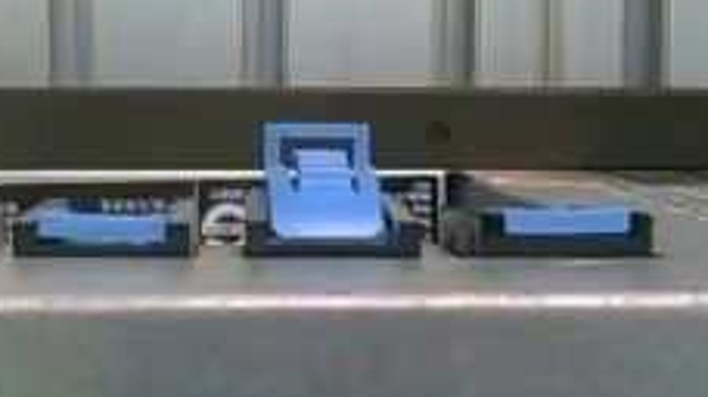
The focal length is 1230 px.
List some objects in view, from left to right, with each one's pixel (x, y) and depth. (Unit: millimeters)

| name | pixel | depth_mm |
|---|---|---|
| blue plastic latch | [54, 224] | 106 |
| blue plastic latch | [321, 178] | 122 |
| blue plastic latch | [560, 221] | 108 |

